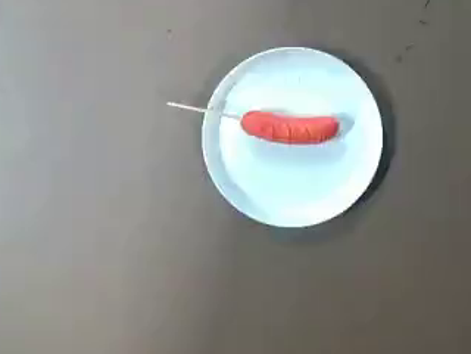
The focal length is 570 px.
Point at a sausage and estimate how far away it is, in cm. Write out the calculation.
Pixel: (265, 126)
Edges: (241, 124), (337, 132)
Apparent size = sqrt((337 - 241)^2 + (132 - 124)^2) = 96 px
True size ≈ 9.6 cm
Depth = focal length * true size / apparent size = 570 * 9.6 / 96 = 57.0 cm
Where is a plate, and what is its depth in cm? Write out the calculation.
Pixel: (281, 185)
Edges: (292, 47), (292, 226)
Apparent size = 226 - 47 = 179 px
True size ≈ 18.4 cm
Depth = focal length * true size / apparent size = 570 * 18.4 / 179 = 58.6 cm
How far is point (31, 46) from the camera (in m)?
0.598
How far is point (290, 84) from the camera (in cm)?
58.6
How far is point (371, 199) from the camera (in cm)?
60.6
